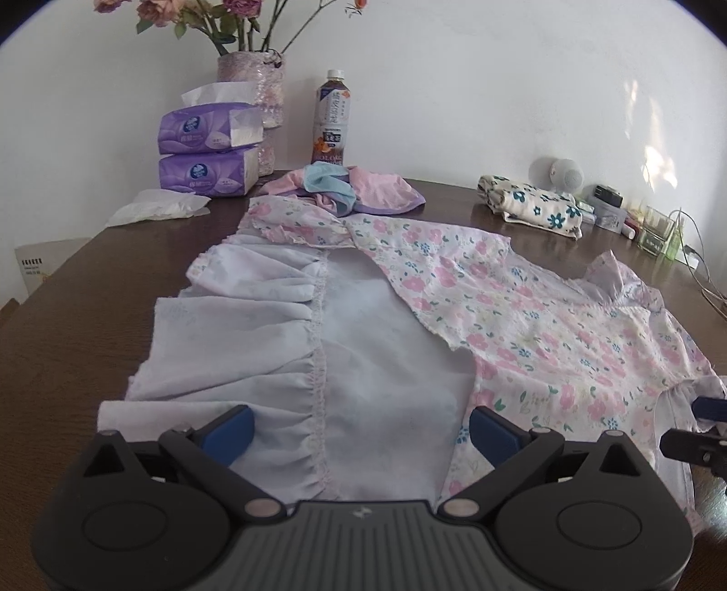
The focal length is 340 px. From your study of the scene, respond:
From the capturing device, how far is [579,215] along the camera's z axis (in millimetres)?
473

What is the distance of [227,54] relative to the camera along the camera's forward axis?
1.288 feet

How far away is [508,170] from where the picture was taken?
2.159 ft

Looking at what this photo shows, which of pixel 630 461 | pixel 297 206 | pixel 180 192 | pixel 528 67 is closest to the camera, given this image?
pixel 630 461

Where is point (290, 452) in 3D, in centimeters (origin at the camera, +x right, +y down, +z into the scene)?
(-3.3, 5.4, 14.0)

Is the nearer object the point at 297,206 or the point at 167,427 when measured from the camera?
the point at 167,427

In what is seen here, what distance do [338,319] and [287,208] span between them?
145 millimetres

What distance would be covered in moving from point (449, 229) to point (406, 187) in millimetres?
233

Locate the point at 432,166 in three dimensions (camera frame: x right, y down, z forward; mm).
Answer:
(145, -347, 654)

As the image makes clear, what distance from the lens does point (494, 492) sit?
6.4cm

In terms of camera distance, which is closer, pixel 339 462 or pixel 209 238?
pixel 339 462

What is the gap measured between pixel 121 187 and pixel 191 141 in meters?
0.43

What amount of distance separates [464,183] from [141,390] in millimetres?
724

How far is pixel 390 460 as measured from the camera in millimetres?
145

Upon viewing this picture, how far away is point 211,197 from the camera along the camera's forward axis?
16.95 inches

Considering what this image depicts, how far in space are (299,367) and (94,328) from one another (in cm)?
16.8

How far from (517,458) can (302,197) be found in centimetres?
42.1

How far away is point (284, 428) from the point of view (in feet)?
0.49

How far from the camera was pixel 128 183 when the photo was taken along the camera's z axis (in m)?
0.61

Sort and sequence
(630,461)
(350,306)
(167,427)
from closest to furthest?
(630,461), (167,427), (350,306)

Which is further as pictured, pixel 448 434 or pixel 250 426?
pixel 448 434

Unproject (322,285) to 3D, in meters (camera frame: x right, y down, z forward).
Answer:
(-0.032, -0.033, 0.255)

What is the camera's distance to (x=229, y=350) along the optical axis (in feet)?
0.59
